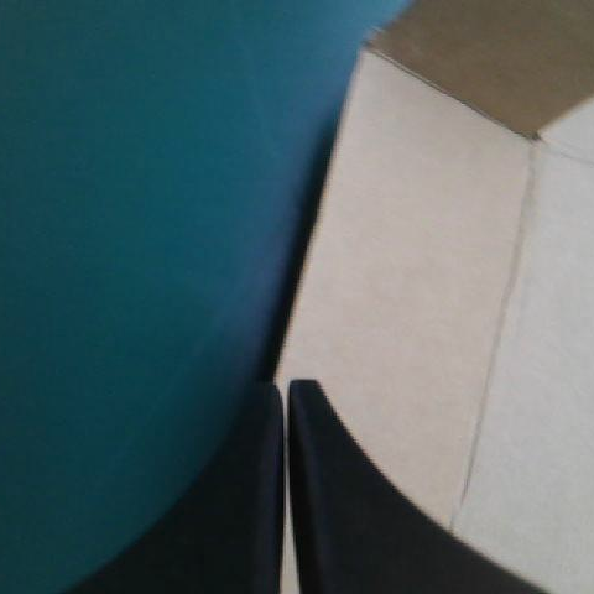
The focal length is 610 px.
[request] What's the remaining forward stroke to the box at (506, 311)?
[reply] 14.9 cm
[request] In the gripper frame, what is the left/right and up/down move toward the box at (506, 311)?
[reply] Right by 10.2 cm, down by 4.4 cm
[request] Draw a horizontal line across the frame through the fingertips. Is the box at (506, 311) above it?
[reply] Yes
